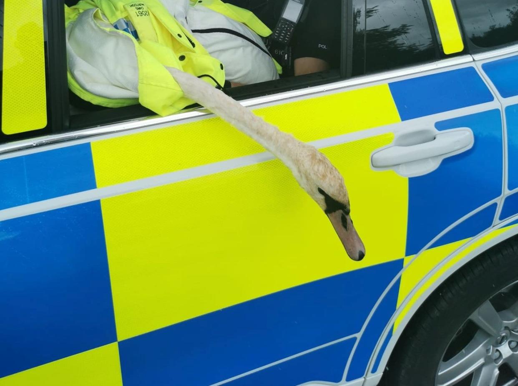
<question>Depth of the car door handle from the viewer?</question>
<answer>roughly 1.49 m</answer>
<question>Quick question, how long is the car door handle?</question>
<answer>roughly 0.21 m</answer>
